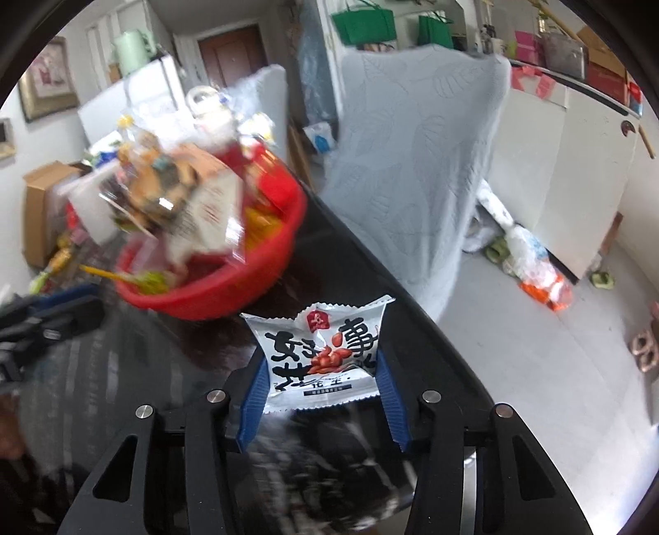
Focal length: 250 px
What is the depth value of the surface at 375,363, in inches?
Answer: Its depth is about 4.2 in.
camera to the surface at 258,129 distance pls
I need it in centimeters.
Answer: Depth: 40.9 cm.
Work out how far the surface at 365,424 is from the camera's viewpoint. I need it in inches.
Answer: I'd estimate 4.9 in.
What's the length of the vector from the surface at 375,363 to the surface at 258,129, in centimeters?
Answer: Approximately 46.7 cm.
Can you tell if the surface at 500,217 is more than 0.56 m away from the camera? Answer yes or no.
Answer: yes
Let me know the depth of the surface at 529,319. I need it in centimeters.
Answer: The surface at 529,319 sits about 85.1 cm away.
